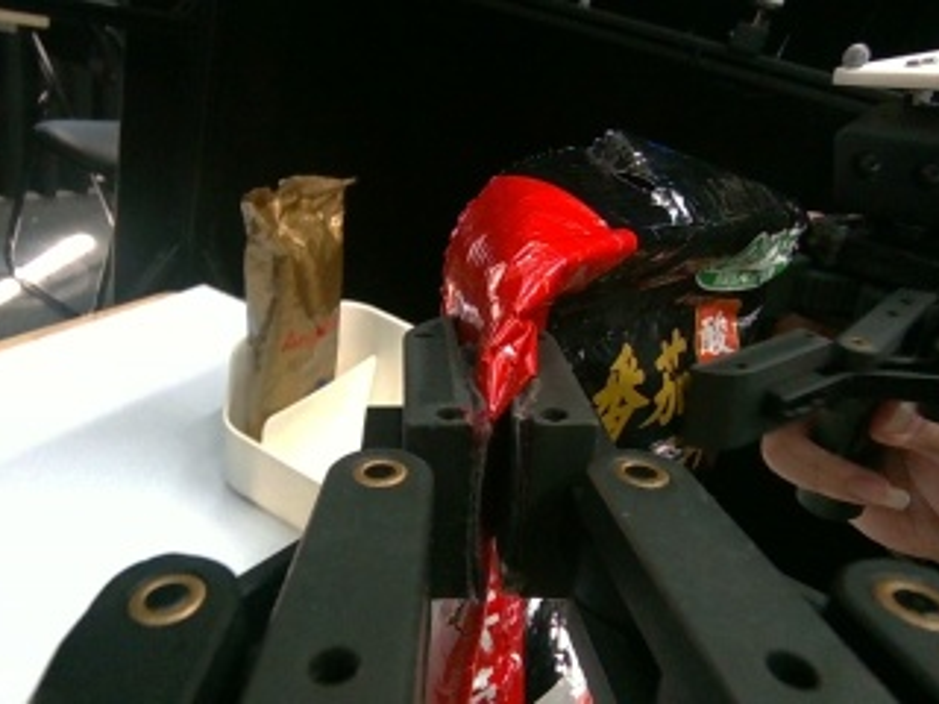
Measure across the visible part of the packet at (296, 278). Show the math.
Real span ≈ 13.1 cm
Edge pixels: (296, 177), (296, 400)
Span in the image = 400 − 177 = 223 px
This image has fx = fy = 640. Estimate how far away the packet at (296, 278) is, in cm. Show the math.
Depth = focal length × real span / span in the image = 640 × 13.1 / 223 = 37.6 cm
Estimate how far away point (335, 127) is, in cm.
129.8
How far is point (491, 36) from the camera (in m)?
1.09
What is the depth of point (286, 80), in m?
1.33
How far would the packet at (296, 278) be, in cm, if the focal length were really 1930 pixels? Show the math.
Depth = focal length × real span / span in the image = 1930 × 13.1 / 223 = 113.4 cm
